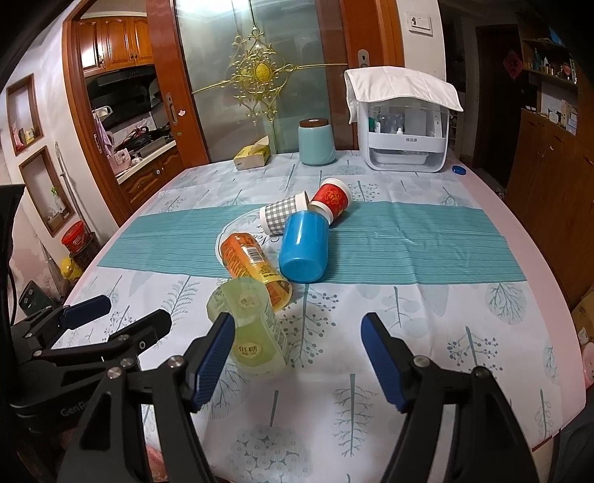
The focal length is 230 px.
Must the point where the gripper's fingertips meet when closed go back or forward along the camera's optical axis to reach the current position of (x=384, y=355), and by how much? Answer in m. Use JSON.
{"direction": "back", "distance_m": 0.044}

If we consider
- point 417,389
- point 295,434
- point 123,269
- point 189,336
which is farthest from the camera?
point 123,269

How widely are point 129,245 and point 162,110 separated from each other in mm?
2242

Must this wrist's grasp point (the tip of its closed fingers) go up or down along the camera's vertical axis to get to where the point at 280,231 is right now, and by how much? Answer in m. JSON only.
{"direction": "up", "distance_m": 0.079}

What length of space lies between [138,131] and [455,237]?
2.074 meters

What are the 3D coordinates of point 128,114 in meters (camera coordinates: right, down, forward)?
(-1.633, -1.354, 1.400)

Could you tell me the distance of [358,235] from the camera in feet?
1.276

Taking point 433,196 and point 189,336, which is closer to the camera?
point 189,336

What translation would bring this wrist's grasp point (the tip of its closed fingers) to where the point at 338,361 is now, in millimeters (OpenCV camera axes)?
(44, 83, 107)

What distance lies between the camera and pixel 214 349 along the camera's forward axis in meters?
0.088

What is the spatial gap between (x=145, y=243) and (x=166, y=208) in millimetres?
166

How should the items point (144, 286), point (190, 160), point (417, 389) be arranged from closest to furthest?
point (417, 389) → point (144, 286) → point (190, 160)

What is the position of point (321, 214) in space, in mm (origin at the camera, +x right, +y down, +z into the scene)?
(37, -66, 355)

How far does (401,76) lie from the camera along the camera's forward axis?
1.280 ft

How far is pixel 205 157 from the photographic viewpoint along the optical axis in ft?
2.761

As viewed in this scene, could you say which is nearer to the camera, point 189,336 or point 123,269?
point 189,336

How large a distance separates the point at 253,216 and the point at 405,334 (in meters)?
0.376

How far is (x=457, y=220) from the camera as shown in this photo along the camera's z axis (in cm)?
38.5

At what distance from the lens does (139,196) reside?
1.288 meters

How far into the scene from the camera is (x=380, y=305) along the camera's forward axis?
0.926ft

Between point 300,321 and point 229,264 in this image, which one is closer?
point 300,321

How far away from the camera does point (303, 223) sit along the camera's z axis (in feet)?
1.098

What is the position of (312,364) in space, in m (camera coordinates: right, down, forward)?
(0.016, 0.123, 0.237)

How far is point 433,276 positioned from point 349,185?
318 millimetres

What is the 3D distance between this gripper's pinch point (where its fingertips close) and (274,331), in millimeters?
77

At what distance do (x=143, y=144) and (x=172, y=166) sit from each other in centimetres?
35.0

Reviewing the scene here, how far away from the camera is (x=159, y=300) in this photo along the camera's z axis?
1.097ft
